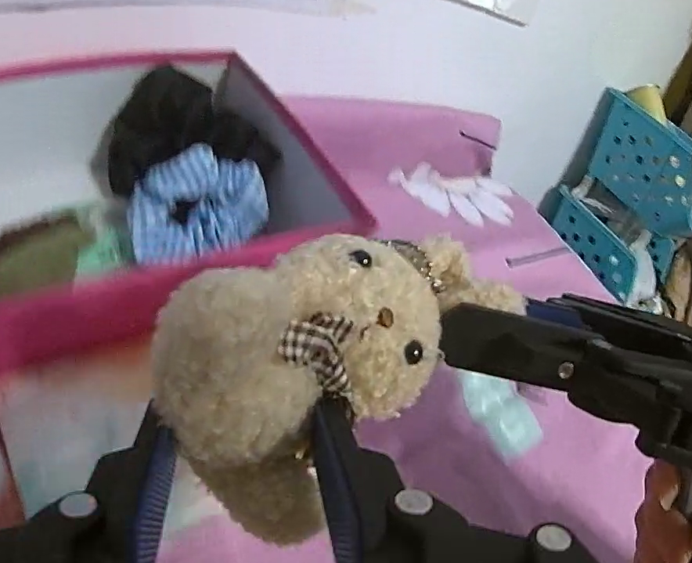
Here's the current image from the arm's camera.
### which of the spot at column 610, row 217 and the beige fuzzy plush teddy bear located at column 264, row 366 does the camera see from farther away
spot at column 610, row 217

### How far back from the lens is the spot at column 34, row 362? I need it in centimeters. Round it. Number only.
16

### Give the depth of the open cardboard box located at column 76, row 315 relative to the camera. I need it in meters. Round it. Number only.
0.16

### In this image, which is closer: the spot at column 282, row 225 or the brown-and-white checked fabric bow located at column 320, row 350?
brown-and-white checked fabric bow located at column 320, row 350

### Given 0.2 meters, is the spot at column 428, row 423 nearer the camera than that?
no

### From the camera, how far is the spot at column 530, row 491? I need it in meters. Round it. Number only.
0.27

